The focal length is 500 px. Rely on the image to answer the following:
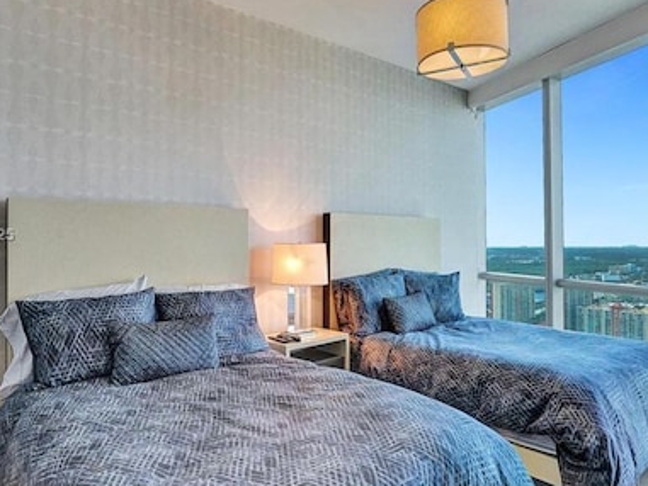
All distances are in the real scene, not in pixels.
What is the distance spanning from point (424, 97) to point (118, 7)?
279cm

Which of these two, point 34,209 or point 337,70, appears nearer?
point 34,209

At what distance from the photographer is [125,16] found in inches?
116

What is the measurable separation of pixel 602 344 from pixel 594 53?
2.24m

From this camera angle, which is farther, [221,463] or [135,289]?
[135,289]

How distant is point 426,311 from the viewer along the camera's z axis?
12.0ft

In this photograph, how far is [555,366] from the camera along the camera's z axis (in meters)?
2.48

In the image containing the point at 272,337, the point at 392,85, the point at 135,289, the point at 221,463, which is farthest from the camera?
the point at 392,85

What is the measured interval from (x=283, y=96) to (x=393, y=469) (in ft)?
9.55

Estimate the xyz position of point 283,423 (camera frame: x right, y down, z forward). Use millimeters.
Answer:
(-135, 605, 1677)

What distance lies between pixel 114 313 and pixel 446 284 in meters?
2.54

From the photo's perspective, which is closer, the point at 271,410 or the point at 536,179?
the point at 271,410

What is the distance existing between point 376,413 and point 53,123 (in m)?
2.30

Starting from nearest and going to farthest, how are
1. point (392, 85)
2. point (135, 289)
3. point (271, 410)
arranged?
point (271, 410)
point (135, 289)
point (392, 85)

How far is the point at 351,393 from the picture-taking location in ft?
6.45

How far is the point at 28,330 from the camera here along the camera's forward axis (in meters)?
2.27

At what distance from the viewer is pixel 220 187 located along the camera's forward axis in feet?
11.1

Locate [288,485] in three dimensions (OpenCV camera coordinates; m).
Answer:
(-0.09, 0.61, 1.26)

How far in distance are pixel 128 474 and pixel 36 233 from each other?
5.67ft

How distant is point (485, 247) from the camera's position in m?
5.22

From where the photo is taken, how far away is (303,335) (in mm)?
3451

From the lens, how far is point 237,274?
3.34m

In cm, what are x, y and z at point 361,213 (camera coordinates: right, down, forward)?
(32, -25, 417)
